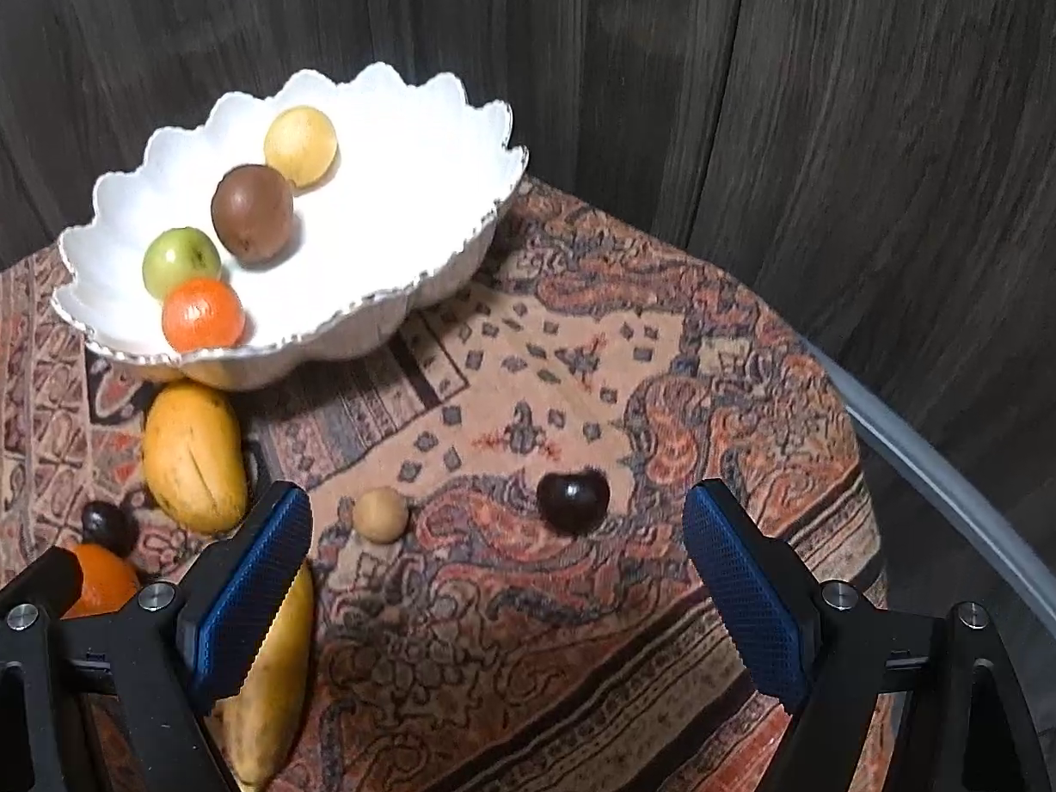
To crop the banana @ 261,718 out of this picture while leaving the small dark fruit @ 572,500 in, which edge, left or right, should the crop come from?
left
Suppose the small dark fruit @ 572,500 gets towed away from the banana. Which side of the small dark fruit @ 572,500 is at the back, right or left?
left
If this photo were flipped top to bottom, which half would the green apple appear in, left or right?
left
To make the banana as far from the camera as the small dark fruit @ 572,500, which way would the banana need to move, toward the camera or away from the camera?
away from the camera
